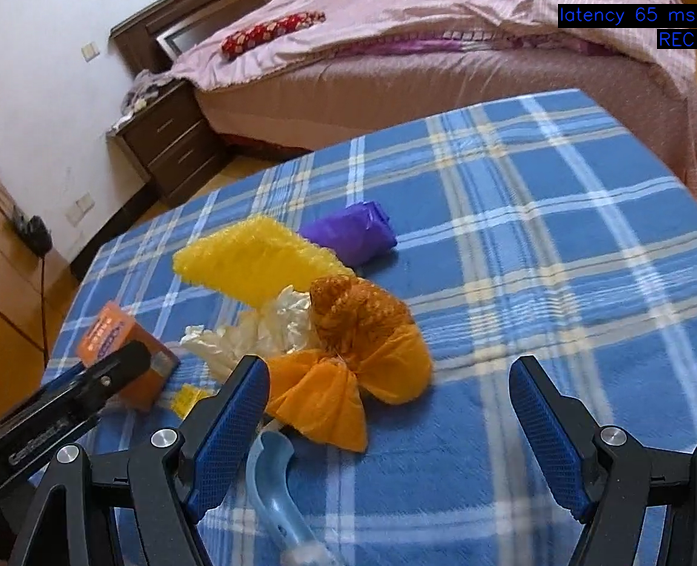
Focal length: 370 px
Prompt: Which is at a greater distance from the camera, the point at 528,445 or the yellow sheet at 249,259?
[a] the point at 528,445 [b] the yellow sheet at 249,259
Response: b

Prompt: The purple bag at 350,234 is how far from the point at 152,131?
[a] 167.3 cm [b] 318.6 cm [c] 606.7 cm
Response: a

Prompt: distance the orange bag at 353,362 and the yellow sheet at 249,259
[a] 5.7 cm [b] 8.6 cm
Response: a

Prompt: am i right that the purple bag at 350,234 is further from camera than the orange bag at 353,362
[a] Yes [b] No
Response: a

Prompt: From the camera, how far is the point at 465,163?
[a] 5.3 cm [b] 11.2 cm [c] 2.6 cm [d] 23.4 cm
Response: d

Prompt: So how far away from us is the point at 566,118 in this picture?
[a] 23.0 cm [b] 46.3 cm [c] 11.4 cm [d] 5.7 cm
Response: a

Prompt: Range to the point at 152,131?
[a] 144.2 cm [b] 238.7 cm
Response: a

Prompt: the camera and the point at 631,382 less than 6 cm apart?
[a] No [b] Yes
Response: a

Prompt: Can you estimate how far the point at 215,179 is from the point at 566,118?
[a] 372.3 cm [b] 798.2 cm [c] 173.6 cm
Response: c

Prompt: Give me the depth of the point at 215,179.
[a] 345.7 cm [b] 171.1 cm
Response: b

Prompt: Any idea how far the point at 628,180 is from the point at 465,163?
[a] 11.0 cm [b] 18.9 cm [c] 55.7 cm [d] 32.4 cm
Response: a

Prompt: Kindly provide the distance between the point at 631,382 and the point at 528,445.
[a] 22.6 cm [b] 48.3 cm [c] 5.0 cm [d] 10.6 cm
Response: c

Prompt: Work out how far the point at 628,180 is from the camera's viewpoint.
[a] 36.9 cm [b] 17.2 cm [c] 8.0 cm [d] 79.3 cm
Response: b

